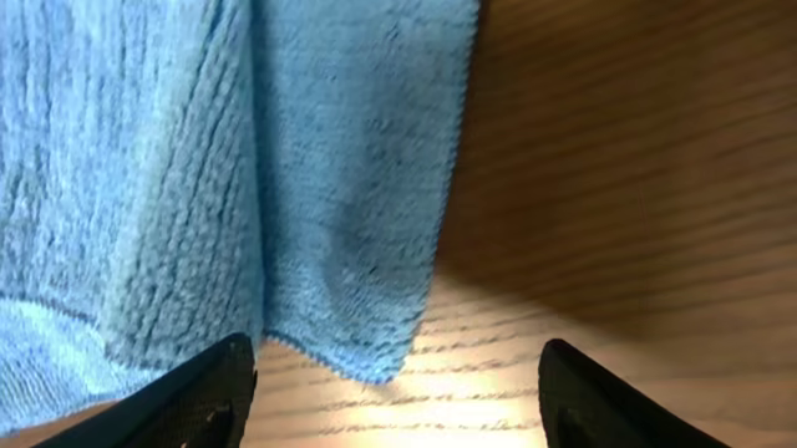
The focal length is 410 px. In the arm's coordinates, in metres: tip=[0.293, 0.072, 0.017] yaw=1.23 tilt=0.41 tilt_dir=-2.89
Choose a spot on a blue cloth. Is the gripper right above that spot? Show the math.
Blue cloth: at (231, 130)
Spot straight below the gripper: (415, 332)
Error right in the image ≈ -0.048 m
Error up in the image ≈ 0.058 m
Image right, in the arm's axes = (cos(yaw), sin(yaw)) = (cos(1.23), sin(1.23)) = (0.334, 0.942)
Image up, in the arm's axes = (-sin(yaw), cos(yaw)) = (-0.942, 0.334)
Move = error right * image right + error up * image up = -0.048 * (0.334, 0.942) + 0.058 * (-0.942, 0.334) = (-0.071, -0.026) m
New position = tip + move = (0.293, 0.072) + (-0.071, -0.026) = (0.222, 0.046) m
Length of the move = sqrt((-0.071)^2 + (-0.026)^2) = 0.076 m
Lined up (within 0.02 m)? 0.076 >= 0.02, so no
